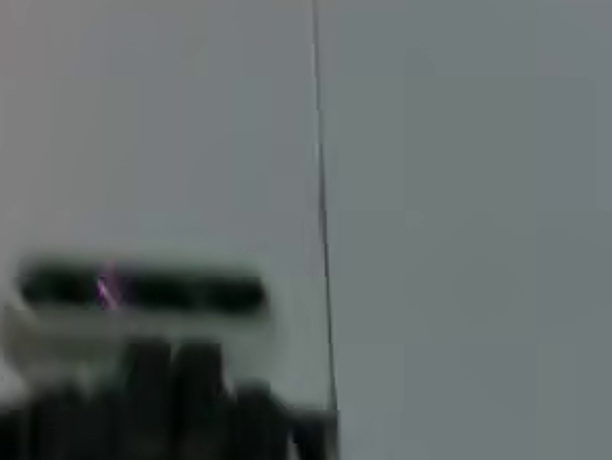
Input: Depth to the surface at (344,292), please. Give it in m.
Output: It's 0.842 m away.
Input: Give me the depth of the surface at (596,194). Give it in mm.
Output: 863 mm from the camera.
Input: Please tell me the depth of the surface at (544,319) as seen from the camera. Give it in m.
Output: The camera is 0.865 m from the surface at (544,319).
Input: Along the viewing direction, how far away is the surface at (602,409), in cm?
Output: That's 87.3 cm.
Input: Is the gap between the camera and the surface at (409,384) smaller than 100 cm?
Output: yes
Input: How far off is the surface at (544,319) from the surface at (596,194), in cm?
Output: 9.4 cm or so.
